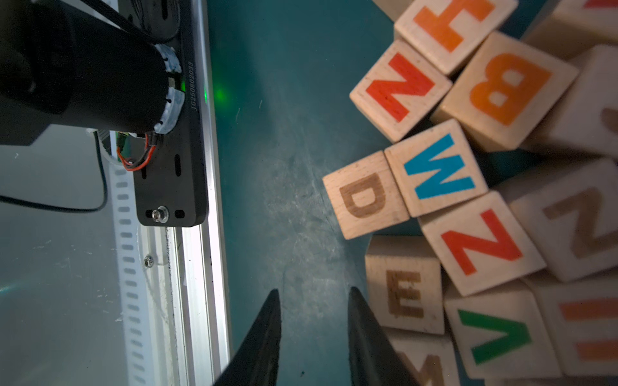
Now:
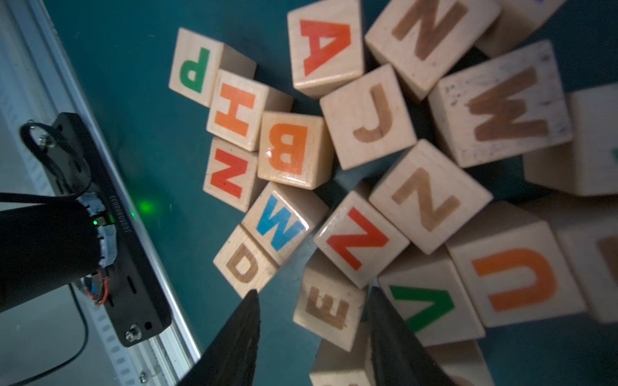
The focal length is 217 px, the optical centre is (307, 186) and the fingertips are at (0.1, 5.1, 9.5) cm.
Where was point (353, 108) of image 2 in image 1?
out of view
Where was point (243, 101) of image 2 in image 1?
[471, 7]
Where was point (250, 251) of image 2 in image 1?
[383, 185]
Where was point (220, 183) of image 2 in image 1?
[379, 95]
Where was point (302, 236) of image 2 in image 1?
[466, 196]
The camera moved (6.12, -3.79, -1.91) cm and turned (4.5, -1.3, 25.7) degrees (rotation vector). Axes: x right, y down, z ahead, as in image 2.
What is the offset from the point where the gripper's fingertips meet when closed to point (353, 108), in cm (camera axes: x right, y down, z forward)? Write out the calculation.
Same point in image 1: out of view, so can't triangulate
Depth: about 8.6 cm
Right of the camera: about 1.8 cm
Down from the camera: about -2.9 cm
Offset = (right, down, depth) - fingertips = (1.8, -2.9, 8.6) - (0.1, 5.1, 9.5) = (1.7, -8.0, -0.9) cm
Between the fingers? no
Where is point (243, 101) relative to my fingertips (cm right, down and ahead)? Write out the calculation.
Same point in image 1: (471, 7)
Lens distortion: small
Corrected for the turn = (471, 7) rotated by (-4.5, 1.3, -25.7) degrees = (381, -18)
Parallax in x = 381 - 243 = 138 px
Pixels from centre = 381 - 307 = 74 px
Depth = (focal length * move right - pixels from centre * move ahead) / parallax = (217 * 6.12 - 74 * (-1.91)) / 138 = (1328.04 - (-141.34)) / 138 = 1469.38 / 138 = 10.6 cm
Right of the camera: about -3.2 cm
Down from the camera: about -3.9 cm
Offset = (right, down, depth) - fingertips = (-3.2, -3.9, 10.6) - (0.1, 5.1, 9.5) = (-3.3, -9.0, 1.1) cm
Between the fingers? no
